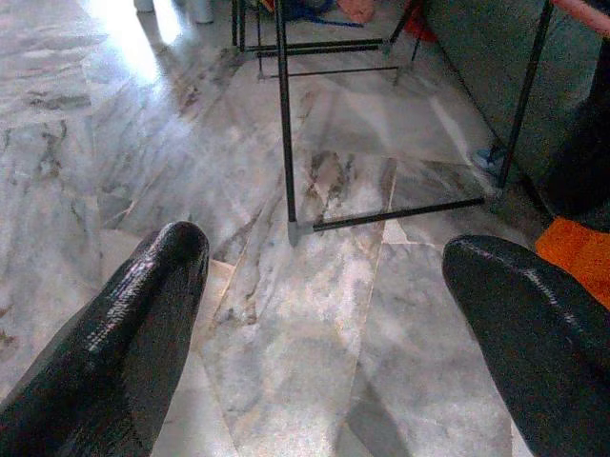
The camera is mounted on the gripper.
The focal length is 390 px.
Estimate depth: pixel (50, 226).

0.879 meters

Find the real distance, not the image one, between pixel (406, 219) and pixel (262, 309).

0.429 meters

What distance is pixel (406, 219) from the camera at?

0.980 meters

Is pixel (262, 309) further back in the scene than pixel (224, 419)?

yes

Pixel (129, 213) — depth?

0.916 meters

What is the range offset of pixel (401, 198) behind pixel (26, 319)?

0.255 meters

